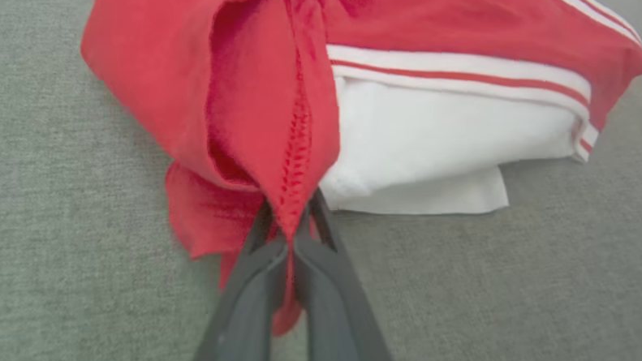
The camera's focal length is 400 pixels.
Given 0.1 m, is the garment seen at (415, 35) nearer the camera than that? no
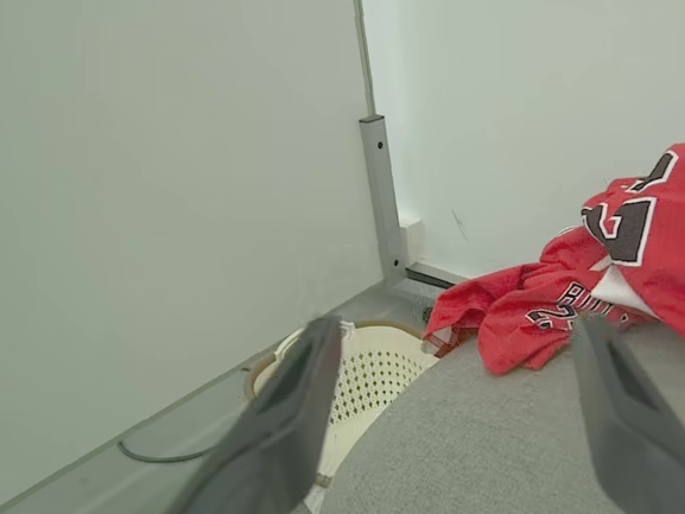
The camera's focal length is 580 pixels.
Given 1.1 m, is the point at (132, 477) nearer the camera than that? yes
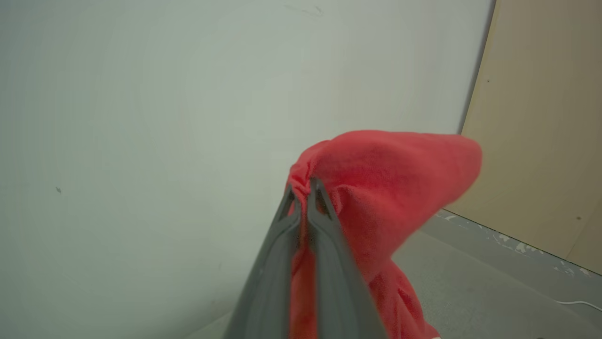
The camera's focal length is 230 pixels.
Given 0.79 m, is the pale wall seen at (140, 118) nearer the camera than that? yes
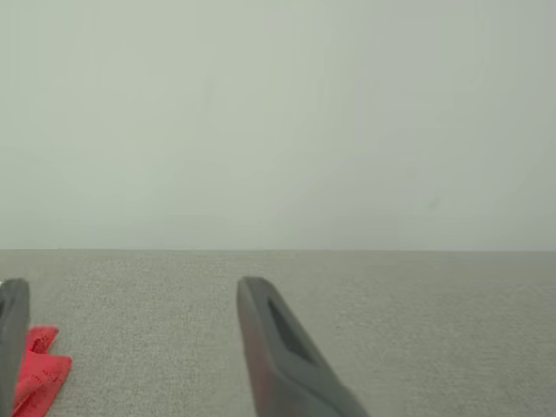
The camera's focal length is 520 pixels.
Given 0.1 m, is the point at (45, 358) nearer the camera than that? no
